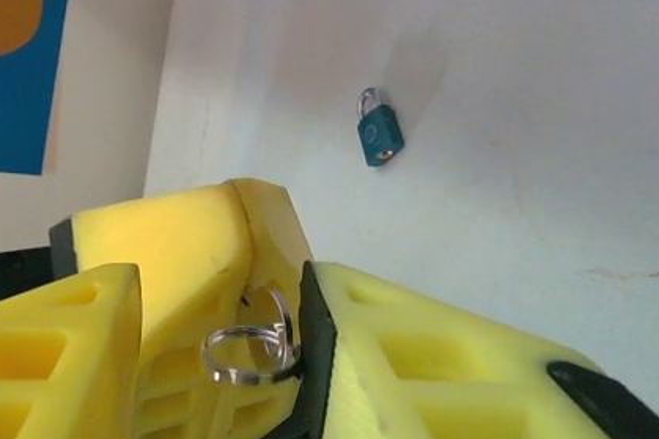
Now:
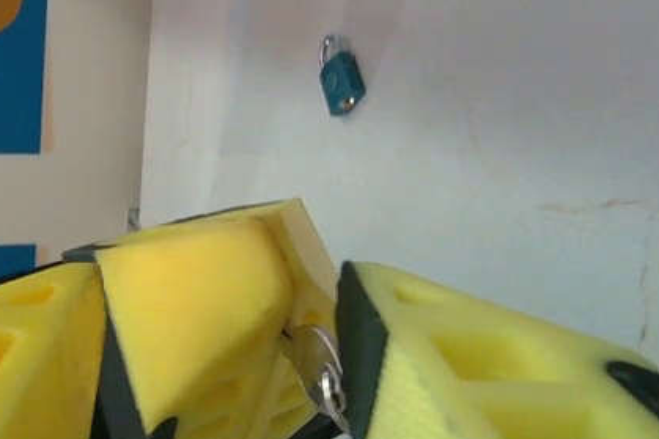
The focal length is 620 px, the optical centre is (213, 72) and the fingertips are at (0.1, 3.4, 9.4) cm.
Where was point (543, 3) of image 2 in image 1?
[600, 81]
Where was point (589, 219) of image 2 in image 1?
[637, 286]
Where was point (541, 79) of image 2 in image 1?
[593, 150]
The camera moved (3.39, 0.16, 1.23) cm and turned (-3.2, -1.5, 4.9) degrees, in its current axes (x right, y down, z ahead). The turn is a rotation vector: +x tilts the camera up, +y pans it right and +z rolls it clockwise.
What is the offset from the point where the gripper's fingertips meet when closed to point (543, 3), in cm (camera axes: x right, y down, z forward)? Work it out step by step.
In image 1: (600, 81)
Lens distortion: small
Without the rotation = (600, 81) rotated by (3.2, 1.5, -4.9) degrees = (622, 12)
Disparity in x = 622 - 543 = 79 px
Pixels from centre = 622 - 213 = 409 px
Depth = (focal length × move right - pixels from centre × move ahead) / disparity = (620 × 3.39 - 409 × 1.23) / 79 = (2101.8 - 503.07) / 79 = 1598.73 / 79 = 20.2 cm
Right of the camera = (x - centre x) × depth / focal length = (543 - 213) × 20.2 / 620 = 10.8 cm
Down from the camera = (y - centre y) × depth / focal length = (3 - 72) × 20.2 / 620 = -2.2 cm
From the fingertips = (right, down, depth) - fingertips = (10.8, -2.2, 20.2) - (0.1, 3.4, 9.4) = (10.7, -5.6, 10.8) cm
Is that point where the fingertips would close? no
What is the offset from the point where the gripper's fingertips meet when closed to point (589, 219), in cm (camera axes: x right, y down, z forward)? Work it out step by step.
In image 1: (637, 286)
Lens distortion: small
Without the rotation = (637, 286) rotated by (3.2, 1.5, -4.9) degrees = (670, 214)
Disparity in x = 670 - 589 = 81 px
Pixels from centre = 670 - 213 = 457 px
Depth = (focal length × move right - pixels from centre × move ahead) / disparity = (620 × 3.39 - 457 × 1.23) / 81 = (2101.8 - 562.11) / 81 = 1539.69 / 81 = 19.0 cm
Right of the camera = (x - centre x) × depth / focal length = (589 - 213) × 19.0 / 620 = 11.5 cm
Down from the camera = (y - centre y) × depth / focal length = (219 - 72) × 19.0 / 620 = 4.5 cm
From the fingertips = (right, down, depth) - fingertips = (11.5, 4.5, 19.0) - (0.1, 3.4, 9.4) = (11.4, 1.1, 9.6) cm
Is that point where the fingertips would close? no
